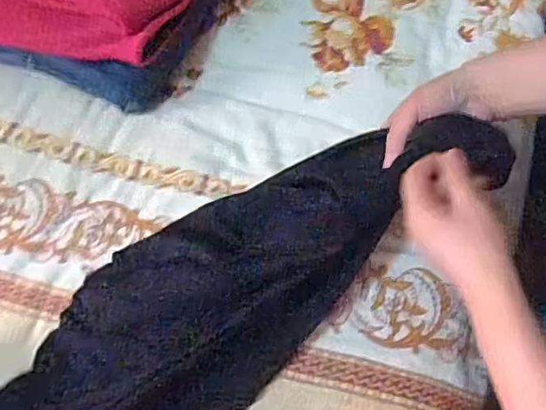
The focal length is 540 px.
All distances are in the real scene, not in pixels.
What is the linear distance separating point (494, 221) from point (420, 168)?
0.071m

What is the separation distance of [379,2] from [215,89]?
0.216 m

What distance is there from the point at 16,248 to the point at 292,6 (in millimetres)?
381

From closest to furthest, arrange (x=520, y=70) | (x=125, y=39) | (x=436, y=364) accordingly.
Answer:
(x=520, y=70), (x=436, y=364), (x=125, y=39)

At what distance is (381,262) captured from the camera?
51.8cm

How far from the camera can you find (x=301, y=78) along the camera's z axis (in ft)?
1.950

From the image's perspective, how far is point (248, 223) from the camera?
1.632 ft

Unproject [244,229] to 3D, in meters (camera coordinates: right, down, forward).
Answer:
(-0.021, 0.019, 0.498)

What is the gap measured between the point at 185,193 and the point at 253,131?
0.093 m

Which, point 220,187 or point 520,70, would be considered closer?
point 520,70

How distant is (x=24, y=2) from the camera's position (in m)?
0.596

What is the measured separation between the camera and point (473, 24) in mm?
568

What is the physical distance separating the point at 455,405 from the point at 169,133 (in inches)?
15.52

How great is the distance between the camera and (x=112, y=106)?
629 millimetres

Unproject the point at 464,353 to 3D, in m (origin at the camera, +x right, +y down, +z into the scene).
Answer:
(0.182, 0.138, 0.506)

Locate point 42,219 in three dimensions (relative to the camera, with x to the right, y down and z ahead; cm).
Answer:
(-22.2, 0.8, 60.4)

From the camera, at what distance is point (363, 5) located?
1.982 feet

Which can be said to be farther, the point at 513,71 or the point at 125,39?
the point at 125,39

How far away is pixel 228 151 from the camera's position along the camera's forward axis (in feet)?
1.918

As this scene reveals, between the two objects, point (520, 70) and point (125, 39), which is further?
point (125, 39)

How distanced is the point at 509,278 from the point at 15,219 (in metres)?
0.482

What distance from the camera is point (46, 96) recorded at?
2.122 ft

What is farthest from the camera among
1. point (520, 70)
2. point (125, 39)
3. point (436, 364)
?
point (125, 39)
